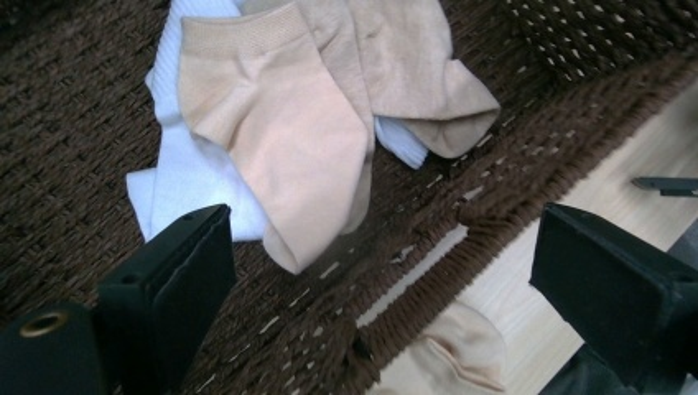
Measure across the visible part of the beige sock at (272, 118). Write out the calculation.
Real size: about 13.2 cm
Edge pixels: (216, 20), (337, 232)
Size in the image = sqrt((337 - 216)^2 + (232 - 20)^2) = 244 px
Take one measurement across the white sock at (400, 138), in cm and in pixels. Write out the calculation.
Real size: about 1.8 cm
Edge pixels: (390, 150), (408, 131)
Size in the image = sqrt((408 - 390)^2 + (150 - 131)^2) = 26 px
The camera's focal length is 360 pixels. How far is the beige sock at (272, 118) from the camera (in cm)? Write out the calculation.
Depth = focal length * real size / size in the image = 360 * 13.2 / 244 = 19.5 cm
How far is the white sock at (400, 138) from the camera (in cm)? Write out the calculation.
Depth = focal length * real size / size in the image = 360 * 1.8 / 26 = 24.9 cm
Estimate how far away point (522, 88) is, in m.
0.270
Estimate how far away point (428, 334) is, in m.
0.261
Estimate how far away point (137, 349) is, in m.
0.062
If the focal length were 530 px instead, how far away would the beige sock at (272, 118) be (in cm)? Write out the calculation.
Depth = focal length * real size / size in the image = 530 * 13.2 / 244 = 28.7 cm
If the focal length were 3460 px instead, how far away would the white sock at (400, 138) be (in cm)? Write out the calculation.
Depth = focal length * real size / size in the image = 3460 * 1.8 / 26 = 239.5 cm
